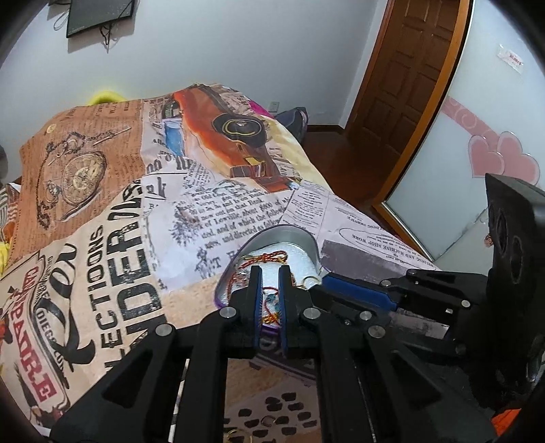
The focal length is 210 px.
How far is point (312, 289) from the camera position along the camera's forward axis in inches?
5.35

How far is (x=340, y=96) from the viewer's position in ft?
5.622

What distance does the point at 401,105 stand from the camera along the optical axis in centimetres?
131.2

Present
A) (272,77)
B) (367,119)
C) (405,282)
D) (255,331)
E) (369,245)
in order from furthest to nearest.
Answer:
(367,119) > (272,77) > (369,245) > (405,282) > (255,331)

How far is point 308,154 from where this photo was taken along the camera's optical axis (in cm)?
157.5

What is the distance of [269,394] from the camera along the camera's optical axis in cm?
11.5

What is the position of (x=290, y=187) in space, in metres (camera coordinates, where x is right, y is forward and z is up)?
(0.024, 0.279, 0.043)

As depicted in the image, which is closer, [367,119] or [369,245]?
[369,245]

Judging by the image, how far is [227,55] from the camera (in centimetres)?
98.6

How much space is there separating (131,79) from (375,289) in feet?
4.509

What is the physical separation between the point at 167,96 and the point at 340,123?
1887 millimetres

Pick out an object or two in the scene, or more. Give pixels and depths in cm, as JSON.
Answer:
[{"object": "glossy wooden door", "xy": [402, 85], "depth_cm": 121.9}]

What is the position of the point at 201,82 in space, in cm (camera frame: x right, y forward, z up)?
(-44.7, 105.1, 86.1)

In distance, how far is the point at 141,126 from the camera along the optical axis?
38.6 cm

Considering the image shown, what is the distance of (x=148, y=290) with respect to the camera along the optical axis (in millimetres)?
153

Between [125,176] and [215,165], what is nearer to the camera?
[125,176]

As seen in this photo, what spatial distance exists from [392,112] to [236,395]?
1976 millimetres

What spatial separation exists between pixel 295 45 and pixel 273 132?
1.158 metres
